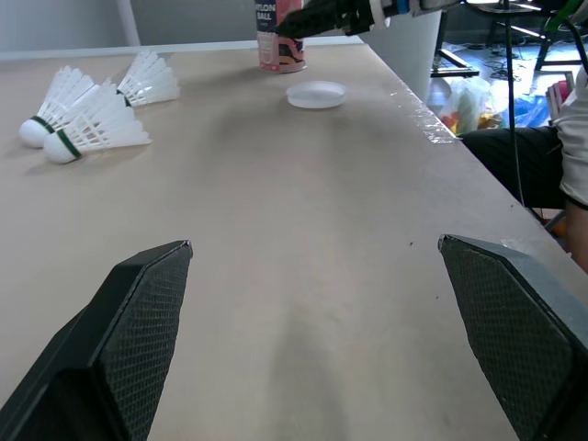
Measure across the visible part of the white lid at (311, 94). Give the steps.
Actual size ~ 6.8 cm
Endpoints: (287, 94), (345, 94)
Apparent size = 345 - 287 = 58 px
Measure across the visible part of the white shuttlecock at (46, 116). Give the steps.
Actual size ~ 8.1 cm
Endpoints: (24, 143), (82, 74)
Apparent size = sqrt((82 - 24)**2 + (143 - 74)**2) = 90 px
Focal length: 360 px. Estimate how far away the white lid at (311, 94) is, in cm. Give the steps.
Depth = focal length * actual size / apparent size = 360 * 6.8 / 58 = 42.2 cm
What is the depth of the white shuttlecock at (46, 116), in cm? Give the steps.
Depth = focal length * actual size / apparent size = 360 * 8.1 / 90 = 32.4 cm
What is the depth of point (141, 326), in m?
0.07
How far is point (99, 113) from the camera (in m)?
0.30
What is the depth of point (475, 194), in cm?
24.1
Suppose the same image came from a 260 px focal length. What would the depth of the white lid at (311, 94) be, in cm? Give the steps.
Depth = focal length * actual size / apparent size = 260 * 6.8 / 58 = 30.5 cm
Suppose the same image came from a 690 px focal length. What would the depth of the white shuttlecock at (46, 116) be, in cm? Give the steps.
Depth = focal length * actual size / apparent size = 690 * 8.1 / 90 = 62.1 cm
